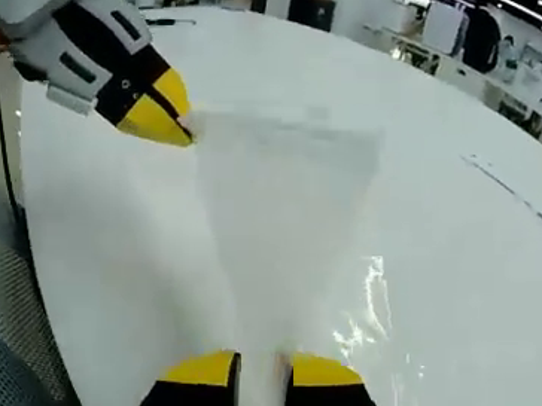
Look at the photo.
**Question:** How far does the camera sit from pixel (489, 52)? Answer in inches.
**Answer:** 65.7 inches.

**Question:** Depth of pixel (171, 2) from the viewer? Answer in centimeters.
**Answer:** 485.3 centimeters.

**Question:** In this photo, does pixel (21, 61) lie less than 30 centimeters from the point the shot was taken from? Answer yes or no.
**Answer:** Yes.

